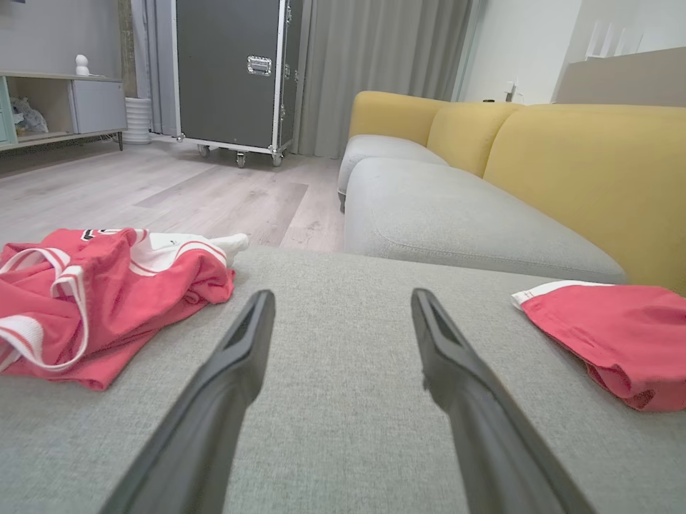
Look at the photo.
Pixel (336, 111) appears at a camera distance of 3.569 metres.
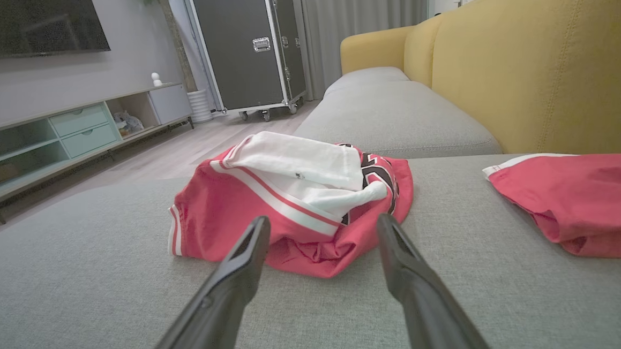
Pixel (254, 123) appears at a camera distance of 2.897 metres.
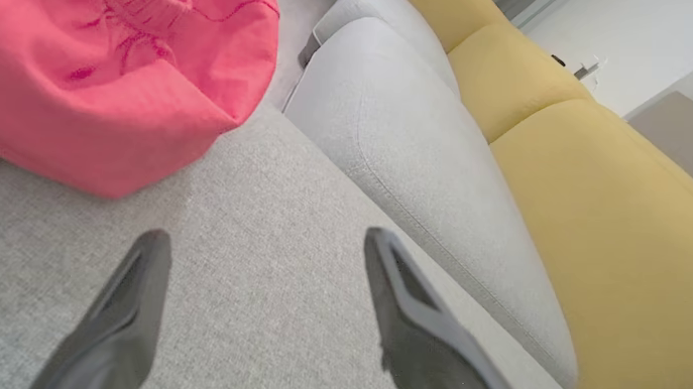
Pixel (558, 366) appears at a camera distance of 0.826 metres.
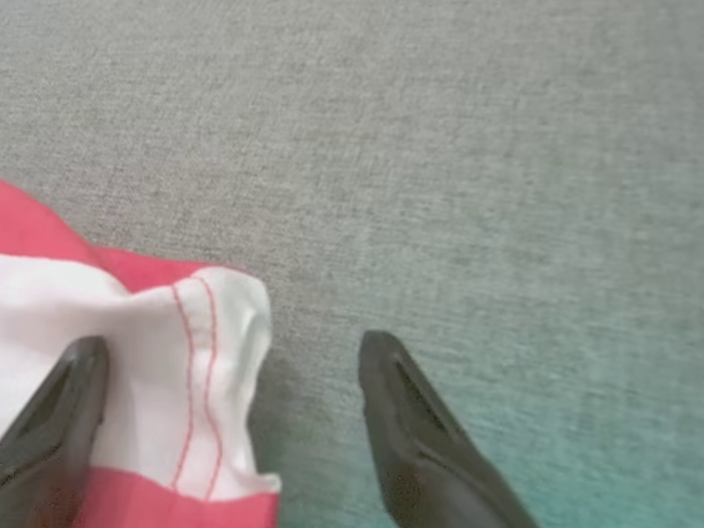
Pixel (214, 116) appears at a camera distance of 0.182 metres.
